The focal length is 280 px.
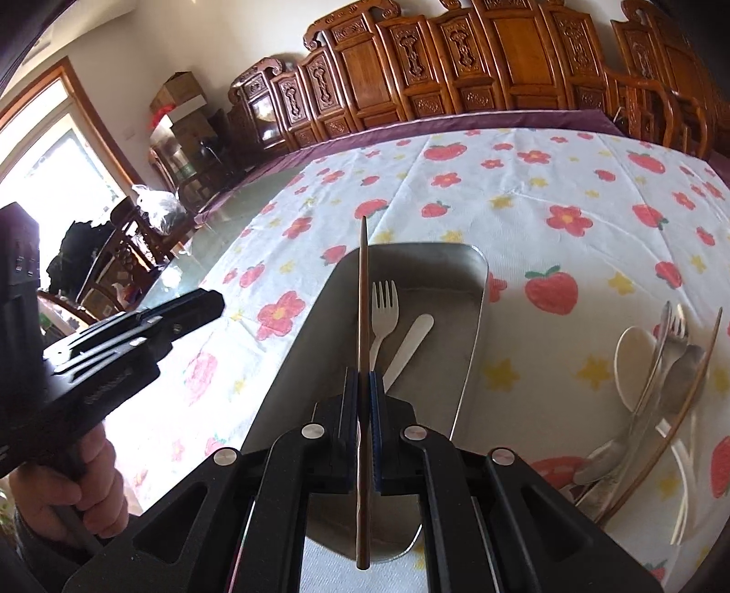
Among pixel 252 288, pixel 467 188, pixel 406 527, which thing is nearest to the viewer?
pixel 406 527

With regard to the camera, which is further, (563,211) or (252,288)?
(252,288)

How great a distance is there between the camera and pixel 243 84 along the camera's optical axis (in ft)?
3.945

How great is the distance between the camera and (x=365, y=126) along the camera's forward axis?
3.757 feet

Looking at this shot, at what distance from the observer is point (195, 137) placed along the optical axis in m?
1.368

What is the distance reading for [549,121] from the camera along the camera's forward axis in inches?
24.24

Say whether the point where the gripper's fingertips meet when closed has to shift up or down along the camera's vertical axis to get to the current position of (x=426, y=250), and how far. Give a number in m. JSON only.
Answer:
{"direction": "up", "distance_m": 0.081}

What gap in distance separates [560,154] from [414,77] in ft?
3.046

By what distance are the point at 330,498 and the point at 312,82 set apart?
5.216ft

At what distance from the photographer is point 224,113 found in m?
1.430

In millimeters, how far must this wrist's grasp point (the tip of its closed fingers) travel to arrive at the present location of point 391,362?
89

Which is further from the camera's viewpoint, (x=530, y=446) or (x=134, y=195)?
(x=134, y=195)

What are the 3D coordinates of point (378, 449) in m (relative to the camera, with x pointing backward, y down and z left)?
(-0.075, 0.041, -0.004)

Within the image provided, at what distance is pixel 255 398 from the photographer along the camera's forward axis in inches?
9.73

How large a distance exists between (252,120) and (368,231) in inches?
65.19

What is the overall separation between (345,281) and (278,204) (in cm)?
41.3

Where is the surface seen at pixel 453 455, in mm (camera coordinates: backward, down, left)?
(-67, 41, -25)

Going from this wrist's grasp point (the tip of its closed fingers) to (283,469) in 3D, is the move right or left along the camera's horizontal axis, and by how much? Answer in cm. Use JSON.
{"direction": "left", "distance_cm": 2.2}

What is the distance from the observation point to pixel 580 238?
0.212 metres

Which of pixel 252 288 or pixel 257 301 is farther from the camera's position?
pixel 252 288

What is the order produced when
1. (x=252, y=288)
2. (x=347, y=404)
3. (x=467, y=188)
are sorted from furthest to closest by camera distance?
(x=252, y=288) > (x=467, y=188) > (x=347, y=404)

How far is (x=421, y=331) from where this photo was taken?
214 millimetres

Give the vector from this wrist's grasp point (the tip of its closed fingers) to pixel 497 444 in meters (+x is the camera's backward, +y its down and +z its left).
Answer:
(-0.019, 0.050, -0.084)

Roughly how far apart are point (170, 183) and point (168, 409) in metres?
1.802

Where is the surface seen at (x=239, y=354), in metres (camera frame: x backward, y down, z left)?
(-0.296, 0.053, 0.141)

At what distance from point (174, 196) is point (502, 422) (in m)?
2.005

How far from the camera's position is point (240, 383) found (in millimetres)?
267
